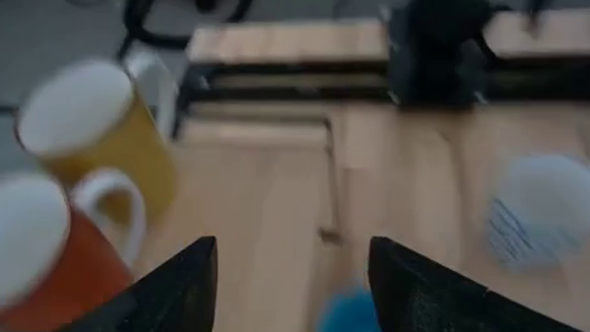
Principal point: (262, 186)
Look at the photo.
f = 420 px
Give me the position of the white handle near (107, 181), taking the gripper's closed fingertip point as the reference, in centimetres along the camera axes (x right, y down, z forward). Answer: (-11.1, -2.2, 16.3)
